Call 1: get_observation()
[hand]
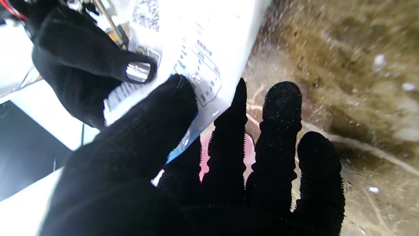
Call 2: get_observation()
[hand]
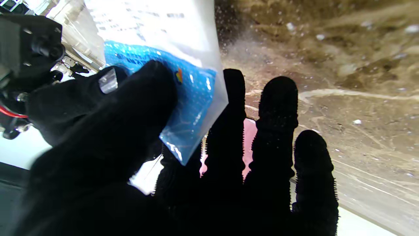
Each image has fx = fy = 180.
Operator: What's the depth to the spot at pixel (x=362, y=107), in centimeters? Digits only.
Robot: 9.1
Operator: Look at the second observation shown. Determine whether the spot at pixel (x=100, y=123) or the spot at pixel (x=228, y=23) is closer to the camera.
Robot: spot at pixel (x=100, y=123)
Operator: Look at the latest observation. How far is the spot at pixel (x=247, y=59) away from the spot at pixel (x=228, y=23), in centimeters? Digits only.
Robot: 2.8
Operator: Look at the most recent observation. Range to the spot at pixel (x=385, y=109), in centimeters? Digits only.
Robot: 8.3
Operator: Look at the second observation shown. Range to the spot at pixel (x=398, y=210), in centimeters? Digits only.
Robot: 21.1
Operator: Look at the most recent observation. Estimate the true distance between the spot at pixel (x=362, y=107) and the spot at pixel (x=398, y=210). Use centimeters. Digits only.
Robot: 22.4
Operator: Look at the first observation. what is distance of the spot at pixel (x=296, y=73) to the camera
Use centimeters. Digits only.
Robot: 9.8
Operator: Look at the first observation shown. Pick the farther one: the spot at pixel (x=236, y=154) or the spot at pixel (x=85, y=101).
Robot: spot at pixel (x=85, y=101)
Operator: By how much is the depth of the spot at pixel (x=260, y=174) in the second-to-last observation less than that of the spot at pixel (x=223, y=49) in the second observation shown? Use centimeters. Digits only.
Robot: 2.5
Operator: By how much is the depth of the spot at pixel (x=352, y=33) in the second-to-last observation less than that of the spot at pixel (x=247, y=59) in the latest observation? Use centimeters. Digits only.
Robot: 5.0
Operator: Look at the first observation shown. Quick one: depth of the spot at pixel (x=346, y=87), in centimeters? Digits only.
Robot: 7.7
